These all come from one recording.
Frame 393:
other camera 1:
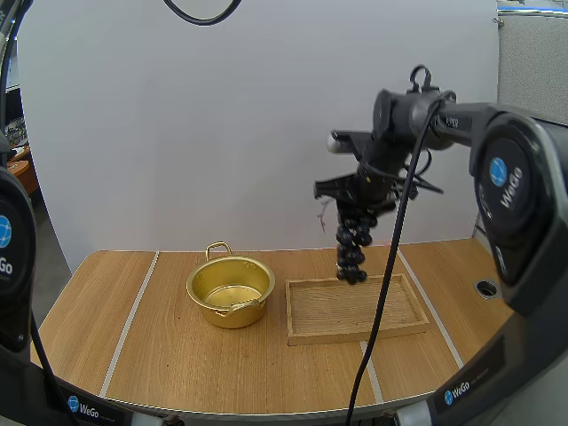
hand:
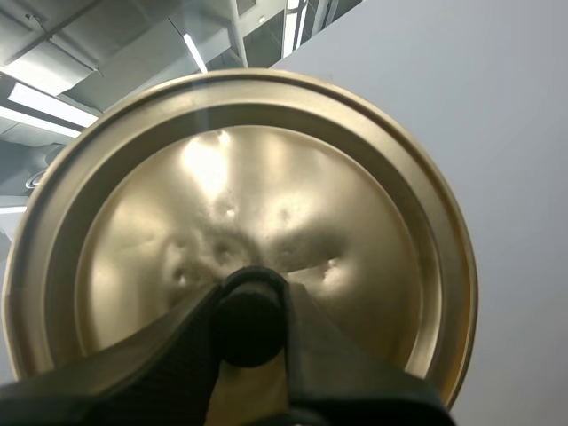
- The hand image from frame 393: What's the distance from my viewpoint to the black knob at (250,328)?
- ~11.5 centimetres
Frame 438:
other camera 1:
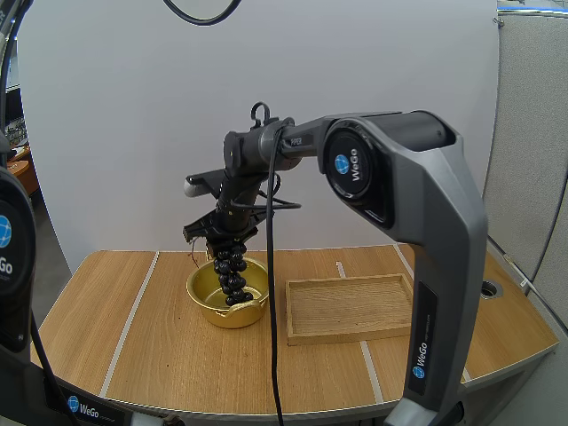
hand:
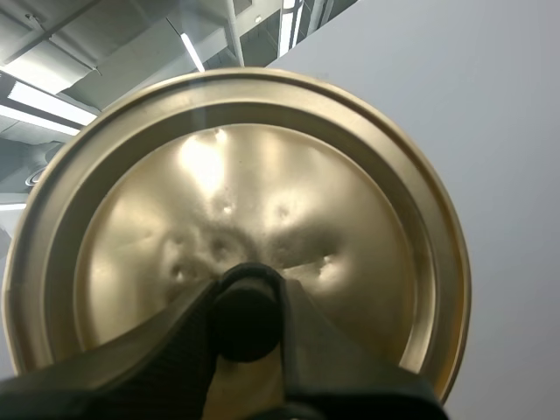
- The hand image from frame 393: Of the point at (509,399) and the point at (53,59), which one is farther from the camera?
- the point at (53,59)
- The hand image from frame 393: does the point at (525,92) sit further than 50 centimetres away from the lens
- no
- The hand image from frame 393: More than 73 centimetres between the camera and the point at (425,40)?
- no
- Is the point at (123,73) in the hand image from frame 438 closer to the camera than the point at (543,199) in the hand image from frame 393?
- no
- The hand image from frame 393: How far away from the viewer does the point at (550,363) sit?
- ~37.9 centimetres
